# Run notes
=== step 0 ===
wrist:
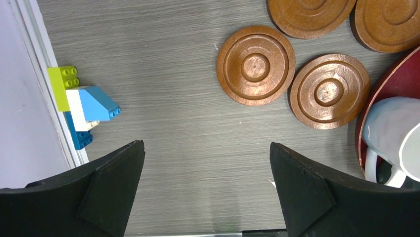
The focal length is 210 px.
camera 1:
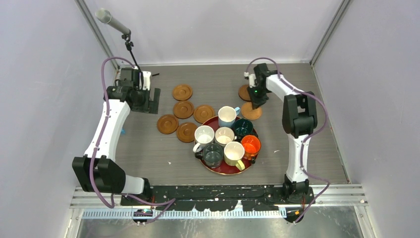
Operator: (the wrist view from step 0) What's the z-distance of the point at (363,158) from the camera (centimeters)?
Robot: approximately 31.8 cm
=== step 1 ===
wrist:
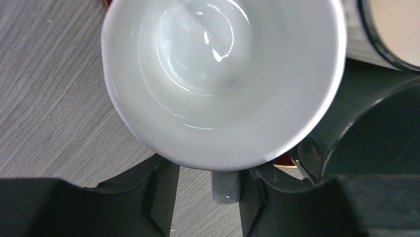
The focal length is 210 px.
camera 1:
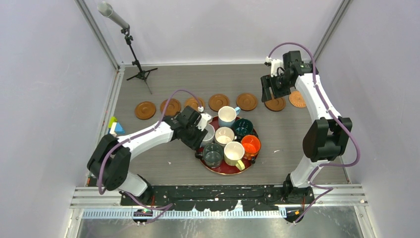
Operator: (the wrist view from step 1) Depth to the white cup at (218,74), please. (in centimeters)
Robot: approximately 11.3 cm
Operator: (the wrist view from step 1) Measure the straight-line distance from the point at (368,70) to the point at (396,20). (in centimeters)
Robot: approximately 4.2 cm
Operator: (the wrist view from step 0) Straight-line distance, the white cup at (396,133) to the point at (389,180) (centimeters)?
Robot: approximately 6.3 cm
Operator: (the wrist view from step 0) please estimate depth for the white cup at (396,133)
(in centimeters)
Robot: approximately 24.3 cm
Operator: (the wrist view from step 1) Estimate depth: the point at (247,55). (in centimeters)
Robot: approximately 10.9 cm
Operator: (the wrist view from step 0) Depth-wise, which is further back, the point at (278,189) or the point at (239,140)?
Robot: the point at (239,140)
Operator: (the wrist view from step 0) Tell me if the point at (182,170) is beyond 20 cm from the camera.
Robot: yep
